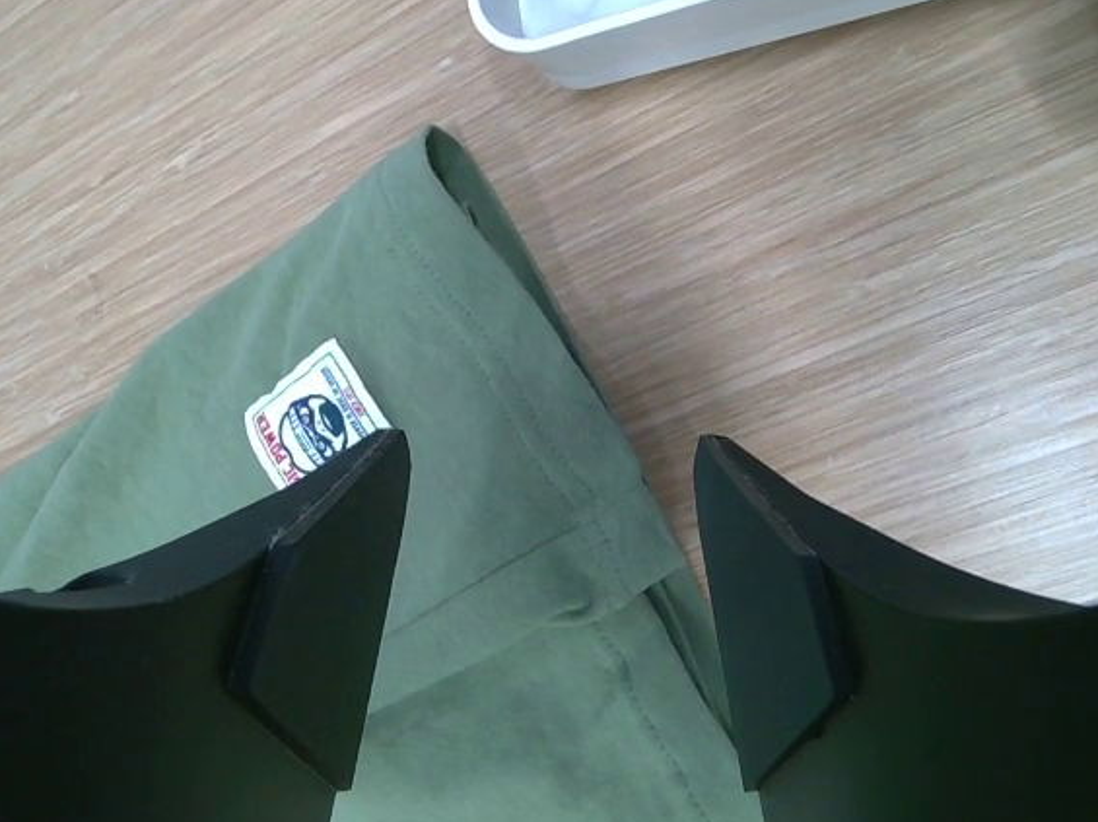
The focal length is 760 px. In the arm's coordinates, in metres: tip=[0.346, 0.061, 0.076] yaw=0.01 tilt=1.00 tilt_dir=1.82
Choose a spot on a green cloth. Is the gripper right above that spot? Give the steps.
Green cloth: pixel (547, 694)
Where the gripper would land: (614, 450)
Gap right in the picture ≈ -0.024 m
Gap up in the picture ≈ -0.069 m
Picture right, in the arm's axes = (cos(yaw), sin(yaw)) = (cos(0.01), sin(0.01)) = (1.000, 0.010)
Picture up, in the arm's axes = (-sin(yaw), cos(yaw)) = (-0.010, 1.000)
Move = gap right × picture right + gap up × picture up = -0.024 × (1.000, 0.010) + (-0.069) × (-0.010, 1.000) = (-0.023, -0.069) m
Goal = tip + move = (0.346, 0.061) + (-0.023, -0.069) = (0.323, -0.008) m
Length of the move = √((-0.023)² + (-0.069)²) = 0.073 m
Lined up (within 0.02 m)? 0.073 ≥ 0.02, so no
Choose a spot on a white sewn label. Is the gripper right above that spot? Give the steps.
White sewn label: pixel (317, 412)
Where the gripper would land: (614, 450)
Gap right in the picture ≈ -0.085 m
Gap up in the picture ≈ 0.010 m
Picture right, in the arm's axes = (cos(yaw), sin(yaw)) = (cos(0.01), sin(0.01)) = (1.000, 0.010)
Picture up, in the arm's axes = (-sin(yaw), cos(yaw)) = (-0.010, 1.000)
Move = gap right × picture right + gap up × picture up = -0.085 × (1.000, 0.010) + 0.010 × (-0.010, 1.000) = (-0.085, 0.009) m
Goal = tip + move = (0.346, 0.061) + (-0.085, 0.009) = (0.261, 0.070) m
Length of the move = √((-0.085)² + 0.009²) = 0.085 m
Lined up (within 0.02 m)? 0.085 ≥ 0.02, so no
